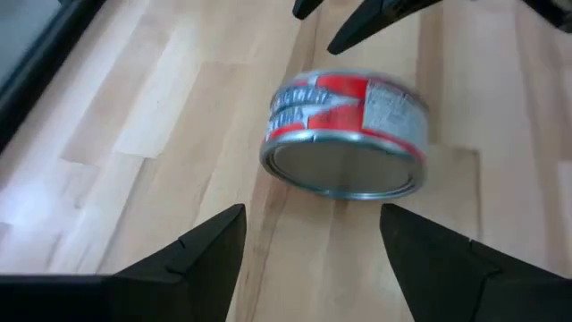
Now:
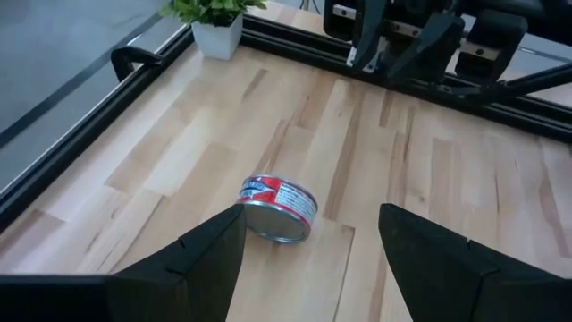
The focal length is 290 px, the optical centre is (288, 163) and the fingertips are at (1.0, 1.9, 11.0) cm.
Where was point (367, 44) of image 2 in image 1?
out of view
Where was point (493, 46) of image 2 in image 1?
out of view
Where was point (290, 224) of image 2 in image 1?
[383, 164]
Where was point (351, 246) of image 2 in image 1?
[480, 185]
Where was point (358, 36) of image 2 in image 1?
out of view
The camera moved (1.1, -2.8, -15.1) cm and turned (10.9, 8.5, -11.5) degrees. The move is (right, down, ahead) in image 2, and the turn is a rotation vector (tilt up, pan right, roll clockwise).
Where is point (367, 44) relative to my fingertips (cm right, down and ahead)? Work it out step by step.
Match in image 1: out of view, so can't triangulate
Estimated depth ≈ 27.0 cm
Right of the camera = (x − centre x) × depth ÷ focal length = (367 − 288) × 27.0 ÷ 290 = 7.4 cm
Down from the camera = (y − centre y) × depth ÷ focal length = (44 − 163) × 27.0 ÷ 290 = -11.1 cm
Offset = (right, down, depth) − fingertips = (7.4, -11.1, 27.0) − (1.0, 1.9, 11.0) = (6.4, -13.0, 16.0) cm
Is that point where the fingertips would close? no
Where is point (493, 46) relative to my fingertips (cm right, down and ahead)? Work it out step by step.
Match in image 1: out of view, so can't triangulate
Estimated depth ≈ 25.8 cm
Right of the camera ≈ 18.5 cm
Down from the camera ≈ -10.5 cm
Offset = (right, down, depth) − fingertips = (18.5, -10.5, 25.8) − (1.0, 1.9, 11.0) = (17.5, -12.4, 14.8) cm
Is that point where the fingertips would close? no
